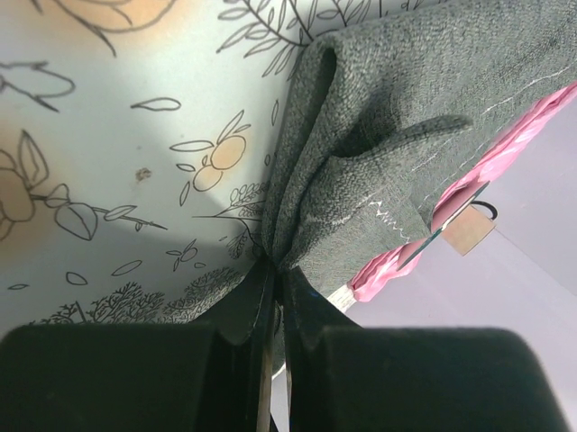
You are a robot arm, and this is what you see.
pixel 481,419 depth estimate - 0.028 m
pixel 508,239 distance from viewpoint - 0.934 m
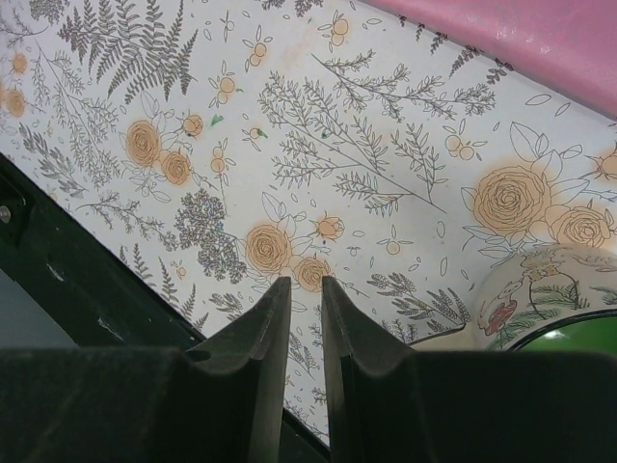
pixel 154,267 depth estimate - 0.348 m
pixel 274,249 distance from viewpoint - 0.295 m
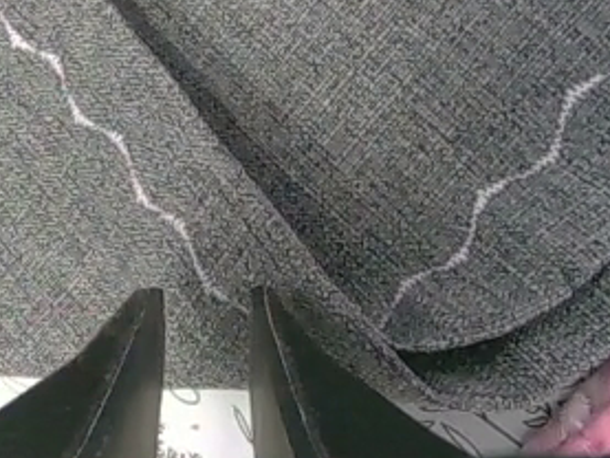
pixel 106,337 depth estimate - 0.116 m
pixel 489,353 distance from viewpoint - 0.156 m
